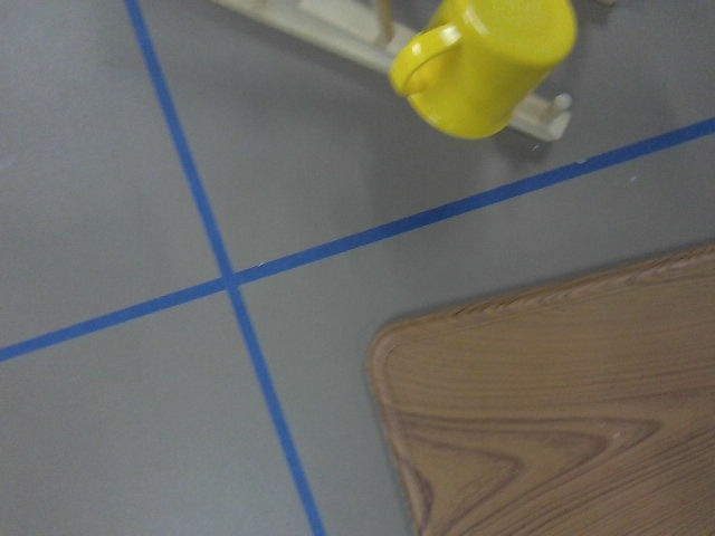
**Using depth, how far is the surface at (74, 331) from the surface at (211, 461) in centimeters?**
14.8

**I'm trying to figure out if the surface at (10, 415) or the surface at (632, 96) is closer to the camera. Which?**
surface at (632, 96)

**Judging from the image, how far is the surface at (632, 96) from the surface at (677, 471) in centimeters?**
25.5

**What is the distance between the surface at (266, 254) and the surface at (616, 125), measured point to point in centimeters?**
25.9

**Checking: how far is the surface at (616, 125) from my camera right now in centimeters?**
35.1

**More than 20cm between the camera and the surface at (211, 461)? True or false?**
True.

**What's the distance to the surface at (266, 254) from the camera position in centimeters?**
38.2

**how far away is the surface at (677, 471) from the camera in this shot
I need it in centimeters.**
34.8

